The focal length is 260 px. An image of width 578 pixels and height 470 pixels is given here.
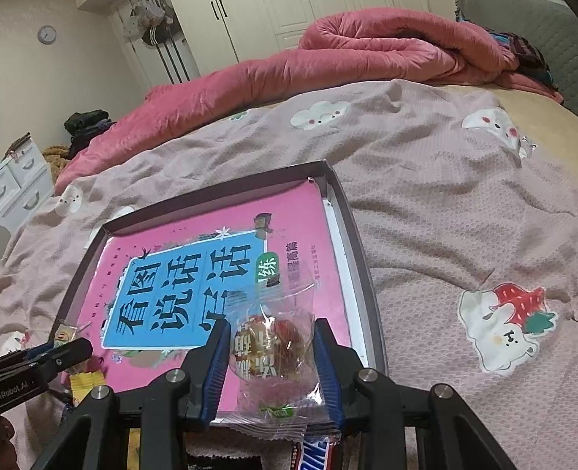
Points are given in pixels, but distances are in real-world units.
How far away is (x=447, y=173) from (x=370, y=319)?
0.551ft

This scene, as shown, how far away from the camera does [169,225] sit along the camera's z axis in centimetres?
28.6

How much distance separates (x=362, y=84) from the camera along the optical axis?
1.268ft

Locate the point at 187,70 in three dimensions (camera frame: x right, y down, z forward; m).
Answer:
(-1.176, -2.025, 2.509)

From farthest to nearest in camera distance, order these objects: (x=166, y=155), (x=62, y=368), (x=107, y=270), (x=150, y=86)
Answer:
(x=150, y=86) > (x=166, y=155) > (x=107, y=270) > (x=62, y=368)

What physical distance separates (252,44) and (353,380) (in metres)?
2.63

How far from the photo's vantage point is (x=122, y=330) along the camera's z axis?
19.1 centimetres

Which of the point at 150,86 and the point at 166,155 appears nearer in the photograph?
the point at 166,155

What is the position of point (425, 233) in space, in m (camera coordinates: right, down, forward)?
(0.107, -0.003, 0.184)

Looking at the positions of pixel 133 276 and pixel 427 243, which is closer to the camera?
pixel 427 243

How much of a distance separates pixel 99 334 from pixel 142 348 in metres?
0.07

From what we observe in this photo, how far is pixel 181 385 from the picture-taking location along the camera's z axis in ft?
0.21

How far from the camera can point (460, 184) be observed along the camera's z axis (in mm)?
202

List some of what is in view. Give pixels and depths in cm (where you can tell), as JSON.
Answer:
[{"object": "pink cartoon-print sheet", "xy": [465, 225], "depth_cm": 18.5}, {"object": "yellow packet", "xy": [83, 386], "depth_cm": 10.1}, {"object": "clear-wrapped red snack", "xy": [275, 343]}, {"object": "rose quilt", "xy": [381, 43]}]

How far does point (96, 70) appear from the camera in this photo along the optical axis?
172.3cm

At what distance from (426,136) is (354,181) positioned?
139 mm

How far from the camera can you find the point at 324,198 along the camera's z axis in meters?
0.25

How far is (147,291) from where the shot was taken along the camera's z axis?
220 mm
